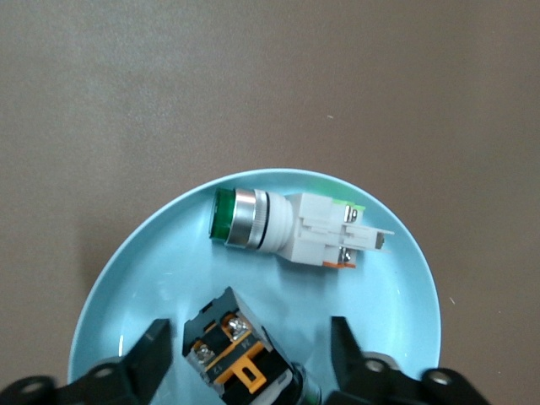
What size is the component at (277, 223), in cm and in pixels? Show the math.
Physical span ≈ 7.9 cm
Edge pixels: (213, 212), (383, 241)
Span in pixels = √((383 − 213)² + (241 − 212)²) = 172 px
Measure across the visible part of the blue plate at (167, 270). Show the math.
Physical span ≈ 16.8 cm
Edge pixels: (87, 299), (430, 271)
Span in pixels = √((430 − 87)² + (299 − 271)²) = 344 px
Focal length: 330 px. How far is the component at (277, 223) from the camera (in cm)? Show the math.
Distance from the camera = focal length × physical span / span in pixels = 330 × 7.9 / 172 = 15.2 cm
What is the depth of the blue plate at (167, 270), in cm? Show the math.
Distance from the camera = focal length × physical span / span in pixels = 330 × 16.8 / 344 = 16.1 cm
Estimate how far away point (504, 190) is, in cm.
21.3
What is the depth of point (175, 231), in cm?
15.9
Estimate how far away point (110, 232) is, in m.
0.155
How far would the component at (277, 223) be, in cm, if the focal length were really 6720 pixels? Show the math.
Distance from the camera = focal length × physical span / span in pixels = 6720 × 7.9 / 172 = 308.7 cm
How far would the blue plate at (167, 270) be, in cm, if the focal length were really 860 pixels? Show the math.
Distance from the camera = focal length × physical span / span in pixels = 860 × 16.8 / 344 = 42.0 cm
